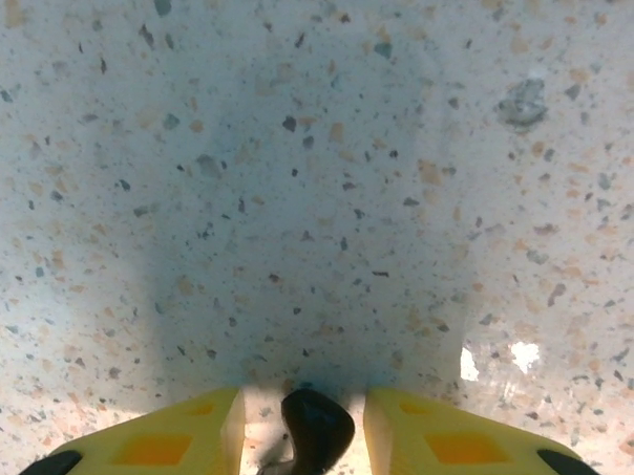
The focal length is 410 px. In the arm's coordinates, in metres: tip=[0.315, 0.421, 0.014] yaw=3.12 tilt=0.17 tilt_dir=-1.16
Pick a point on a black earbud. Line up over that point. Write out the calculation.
Black earbud: pixel (314, 438)
Going straight down, the gripper lands at: (305, 408)
Gap right in the image ≈ 0.002 m
Gap up in the image ≈ 0.004 m
Image right, in the arm's axes = (cos(yaw), sin(yaw)) = (cos(3.12), sin(3.12)) = (-1.000, 0.022)
Image up, in the arm's axes = (-sin(yaw), cos(yaw)) = (-0.022, -1.000)
Move = gap right · image right + gap up · image up = 0.002 · (-1.000, 0.022) + 0.004 · (-0.022, -1.000) = (-0.002, -0.004) m
New position = tip + move = (0.315, 0.421) + (-0.002, -0.004) = (0.313, 0.417) m
Distance to move = √((-0.002)² + (-0.004)²) = 0.004 m
Already lined up (within 0.02 m)? 0.004 < 0.02, so yes
